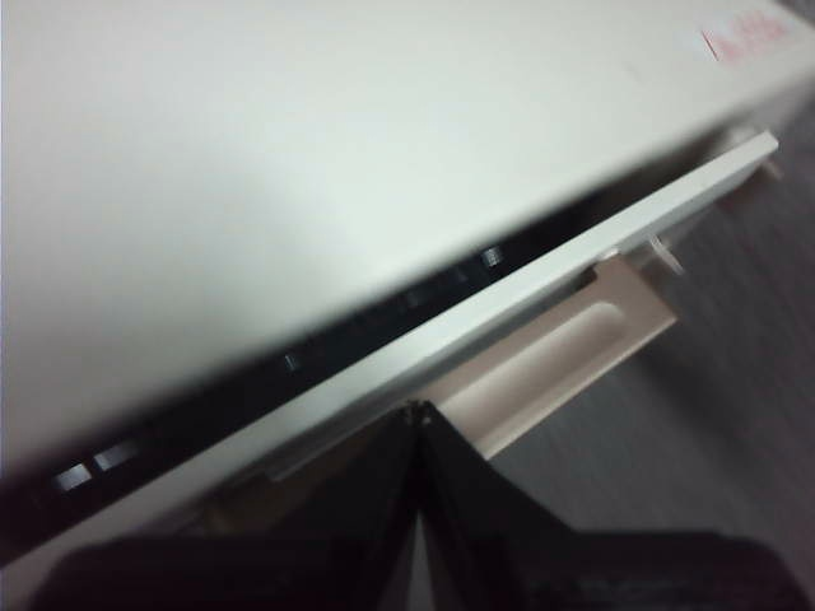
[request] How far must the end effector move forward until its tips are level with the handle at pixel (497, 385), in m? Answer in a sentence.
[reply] Measured along the approach axis, the fingertips are short of the handle at pixel (497, 385) by 0.017 m.
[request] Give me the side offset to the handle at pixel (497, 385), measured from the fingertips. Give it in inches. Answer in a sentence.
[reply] To line the gripper up with the handle at pixel (497, 385), it needs to move 0.7 in to the right.
